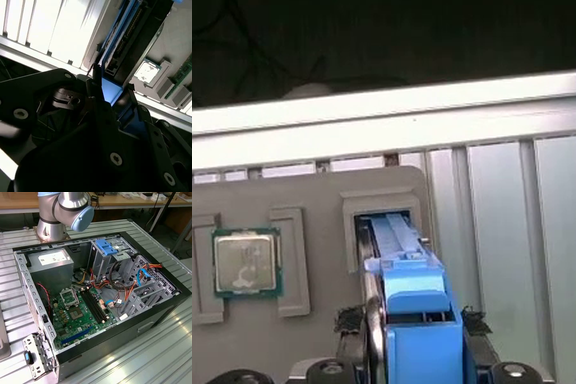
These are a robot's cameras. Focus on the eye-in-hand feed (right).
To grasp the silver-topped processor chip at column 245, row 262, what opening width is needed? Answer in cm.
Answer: Maybe 3.6 centimeters.
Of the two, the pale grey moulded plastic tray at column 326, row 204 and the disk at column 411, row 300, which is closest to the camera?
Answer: the disk
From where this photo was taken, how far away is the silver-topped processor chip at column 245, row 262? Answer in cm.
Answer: The depth is 27.1 centimeters.
